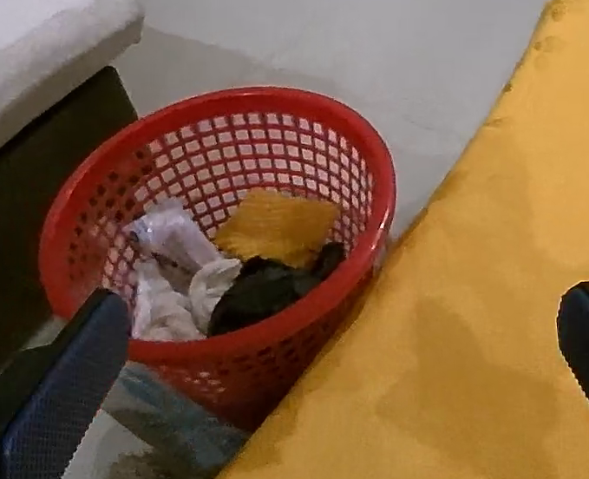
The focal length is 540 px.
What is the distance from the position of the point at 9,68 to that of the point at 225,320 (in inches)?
13.40

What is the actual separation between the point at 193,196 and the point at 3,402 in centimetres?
33.3

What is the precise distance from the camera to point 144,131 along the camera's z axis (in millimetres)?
356

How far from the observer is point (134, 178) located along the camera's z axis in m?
0.37

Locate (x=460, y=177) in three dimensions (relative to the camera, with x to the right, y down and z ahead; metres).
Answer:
(0.094, -0.034, 0.293)

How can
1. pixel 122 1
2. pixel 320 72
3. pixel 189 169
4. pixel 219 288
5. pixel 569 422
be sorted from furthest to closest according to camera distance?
pixel 320 72 > pixel 122 1 > pixel 189 169 > pixel 219 288 > pixel 569 422

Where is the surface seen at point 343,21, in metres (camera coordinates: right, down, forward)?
(0.107, -0.494, 1.142)

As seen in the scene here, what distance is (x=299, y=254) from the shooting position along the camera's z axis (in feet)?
1.16

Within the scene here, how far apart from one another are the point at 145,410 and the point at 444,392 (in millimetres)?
278

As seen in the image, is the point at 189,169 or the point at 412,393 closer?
the point at 412,393

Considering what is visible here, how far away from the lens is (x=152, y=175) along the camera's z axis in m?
0.37

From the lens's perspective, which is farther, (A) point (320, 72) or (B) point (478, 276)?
(A) point (320, 72)

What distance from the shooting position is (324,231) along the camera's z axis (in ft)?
1.18

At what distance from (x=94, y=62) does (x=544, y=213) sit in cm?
47.0

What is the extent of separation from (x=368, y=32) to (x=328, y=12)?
0.457 feet

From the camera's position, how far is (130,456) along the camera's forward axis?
57.2 centimetres

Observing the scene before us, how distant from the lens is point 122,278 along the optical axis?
1.158ft

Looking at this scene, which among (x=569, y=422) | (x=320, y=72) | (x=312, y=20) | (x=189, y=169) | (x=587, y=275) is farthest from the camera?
(x=312, y=20)

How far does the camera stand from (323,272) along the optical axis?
35.9 centimetres

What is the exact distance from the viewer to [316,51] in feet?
3.55

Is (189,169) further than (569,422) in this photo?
Yes

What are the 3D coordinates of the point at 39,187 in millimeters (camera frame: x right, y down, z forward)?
(-292, -49, 562)

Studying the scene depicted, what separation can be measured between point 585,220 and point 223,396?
224 mm
